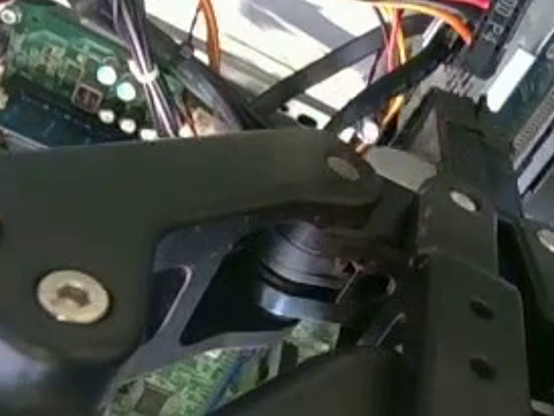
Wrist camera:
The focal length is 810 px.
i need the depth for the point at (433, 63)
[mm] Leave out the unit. 230
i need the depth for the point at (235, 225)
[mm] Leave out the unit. 97
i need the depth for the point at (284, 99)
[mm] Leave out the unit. 306
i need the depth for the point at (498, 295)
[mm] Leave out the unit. 93
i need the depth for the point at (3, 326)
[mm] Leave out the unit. 69
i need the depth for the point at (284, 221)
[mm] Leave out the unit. 104
